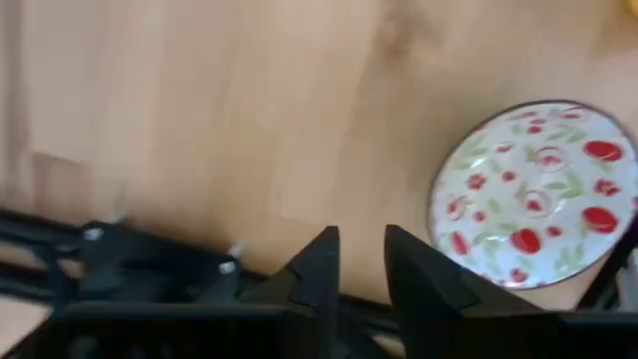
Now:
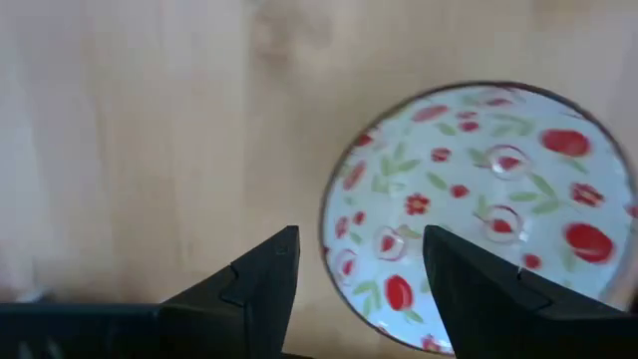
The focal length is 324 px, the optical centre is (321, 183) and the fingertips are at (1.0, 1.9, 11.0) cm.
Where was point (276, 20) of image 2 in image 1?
[401, 20]
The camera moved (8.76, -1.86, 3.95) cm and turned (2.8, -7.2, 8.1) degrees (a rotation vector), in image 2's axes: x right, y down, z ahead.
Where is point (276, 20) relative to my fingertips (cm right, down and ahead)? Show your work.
Same point in image 1: (401, 20)
Lens distortion: small
With the camera's turn undone = (401, 20) rotated by (-2.8, 7.2, -8.1) degrees = (420, 22)
Parallax in x = 420 - 276 = 144 px
Pixels from centre = 420 - 321 = 99 px
Depth = (focal length * move right - pixels from centre * move ahead) / parallax = (324 * 8.76 - 99 * 3.95) / 144 = (2838.24 - 391.05) / 144 = 2447.19 / 144 = 17.0 cm
Right of the camera = (x - centre x) * depth / focal length = (276 - 321) * 17.0 / 324 = -2.4 cm
Down from the camera = (y - centre y) * depth / focal length = (20 - 183) * 17.0 / 324 = -8.6 cm
From the fingertips = (right, down, depth) - fingertips = (-2.4, -8.6, 17.0) - (1.0, 1.9, 11.0) = (-3.4, -10.5, 6.0) cm
Would the fingertips close on that exact spot? no
